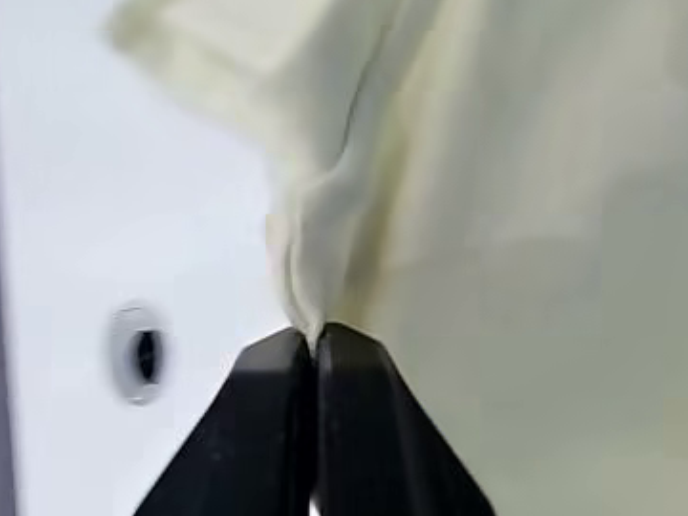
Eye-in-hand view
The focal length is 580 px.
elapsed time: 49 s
How far into the scene is the spot near [608, 232], counting from the camera? (in cm) 16.6 cm
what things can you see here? a pale cloth, a pair of black gripper fingers, and a white surface with a small hole in it.
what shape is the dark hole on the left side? a narrow oval
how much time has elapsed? 49 seconds
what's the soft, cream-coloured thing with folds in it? it's a piece of cloth.
Could you estimate how far the spot at pixel [304, 339] is from the camera? (in cm) 9.0 cm
